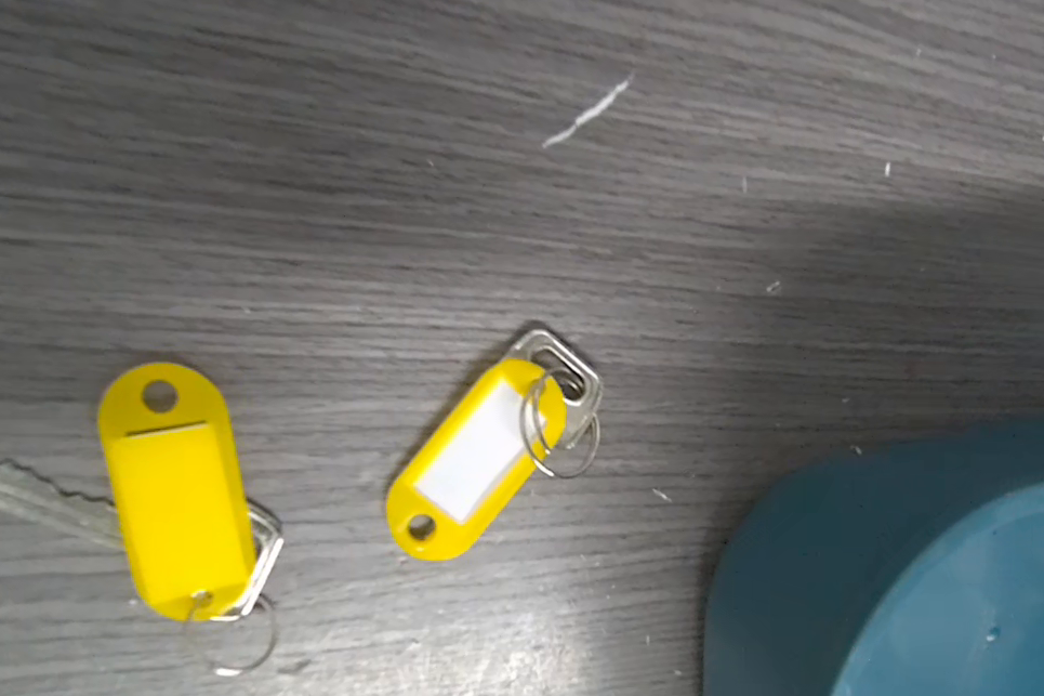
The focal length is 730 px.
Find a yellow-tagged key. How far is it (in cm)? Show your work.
Location: (164, 427)
Edge pixels: (150, 363), (206, 618)
Size in pixels = sqrt((206 - 150)^2 + (618 - 363)^2) = 261 px
Real size ≈ 4.9 cm
Distance = focal length * real size / size in pixels = 730 * 4.9 / 261 = 13.7 cm
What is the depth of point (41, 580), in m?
0.139
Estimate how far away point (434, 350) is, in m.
0.156
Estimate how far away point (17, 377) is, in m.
0.131
